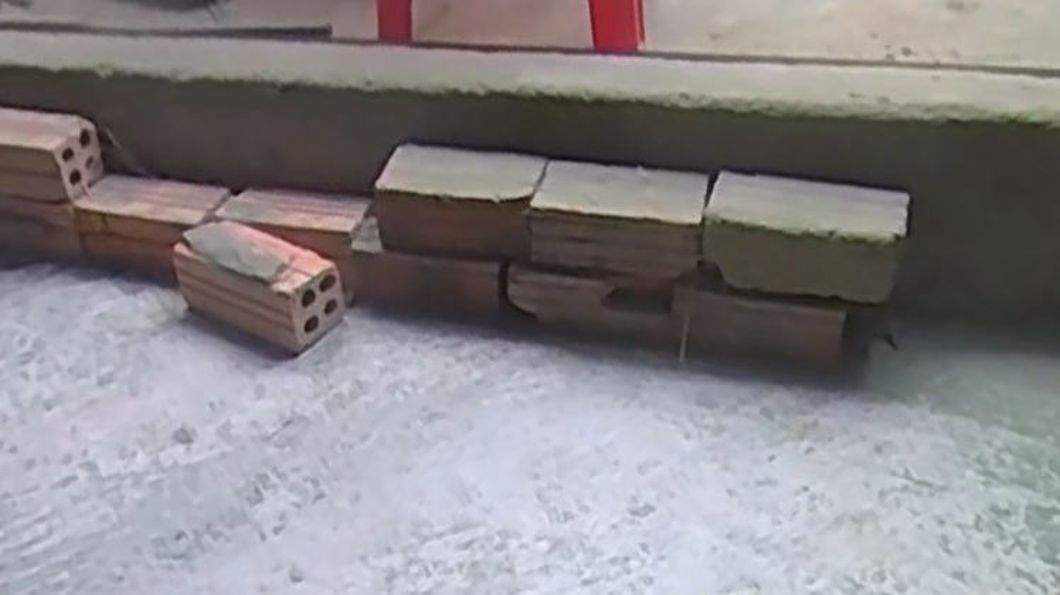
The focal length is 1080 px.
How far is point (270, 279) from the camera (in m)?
1.13
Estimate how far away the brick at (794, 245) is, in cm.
106.3
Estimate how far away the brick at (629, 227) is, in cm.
111.5
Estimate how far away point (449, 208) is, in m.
1.10
